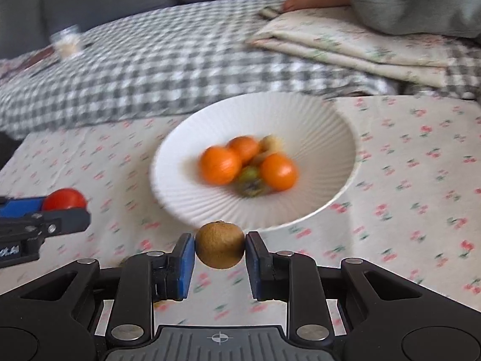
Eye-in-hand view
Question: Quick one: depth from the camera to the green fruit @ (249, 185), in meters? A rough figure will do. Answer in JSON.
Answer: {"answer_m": 0.31}

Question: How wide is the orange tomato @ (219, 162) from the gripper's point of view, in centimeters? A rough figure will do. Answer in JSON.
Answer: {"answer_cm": 4}

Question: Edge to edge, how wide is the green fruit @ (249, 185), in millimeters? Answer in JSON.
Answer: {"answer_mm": 26}

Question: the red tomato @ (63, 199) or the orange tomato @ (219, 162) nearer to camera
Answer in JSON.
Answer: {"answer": "red tomato"}

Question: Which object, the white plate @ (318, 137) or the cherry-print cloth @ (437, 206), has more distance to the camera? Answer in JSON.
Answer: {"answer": "white plate"}

